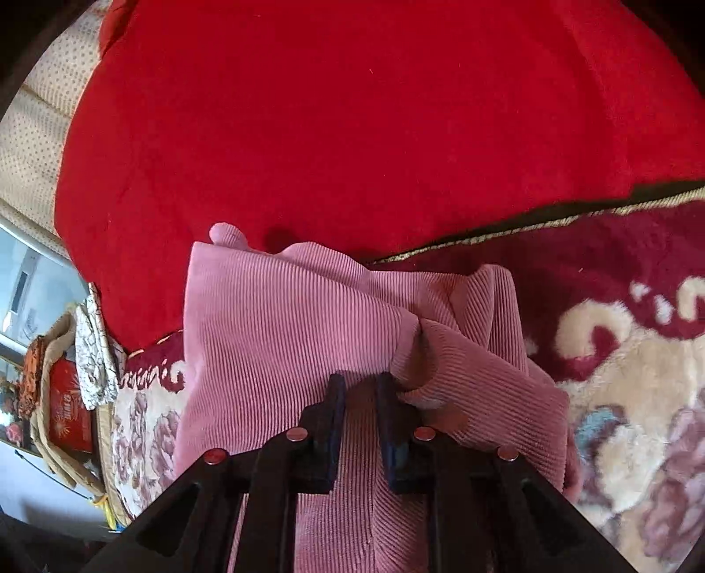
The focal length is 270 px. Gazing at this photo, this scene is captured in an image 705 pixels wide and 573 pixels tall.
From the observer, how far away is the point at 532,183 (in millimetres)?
148

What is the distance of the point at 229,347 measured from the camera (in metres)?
0.135

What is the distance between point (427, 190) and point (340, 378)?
0.146 metres

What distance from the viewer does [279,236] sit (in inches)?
9.49

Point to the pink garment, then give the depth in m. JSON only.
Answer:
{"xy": [273, 317], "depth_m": 0.136}

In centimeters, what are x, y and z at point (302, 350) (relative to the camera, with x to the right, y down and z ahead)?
(-2.8, 2.0, 13.5)

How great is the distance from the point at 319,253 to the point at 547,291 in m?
0.149

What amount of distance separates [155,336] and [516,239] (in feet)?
1.975

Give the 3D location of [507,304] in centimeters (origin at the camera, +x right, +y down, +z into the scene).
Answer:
(7.6, -0.3, 12.1)

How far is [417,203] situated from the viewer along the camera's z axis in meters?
0.191

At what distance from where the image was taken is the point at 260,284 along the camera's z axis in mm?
136

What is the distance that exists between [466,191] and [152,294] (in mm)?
466

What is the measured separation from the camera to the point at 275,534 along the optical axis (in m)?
0.041

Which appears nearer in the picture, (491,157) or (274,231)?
(491,157)

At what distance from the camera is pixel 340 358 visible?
13.1cm

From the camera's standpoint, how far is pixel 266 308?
13.6 centimetres

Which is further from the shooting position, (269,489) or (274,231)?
(274,231)

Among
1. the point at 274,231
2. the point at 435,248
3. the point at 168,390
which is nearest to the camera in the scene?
the point at 435,248
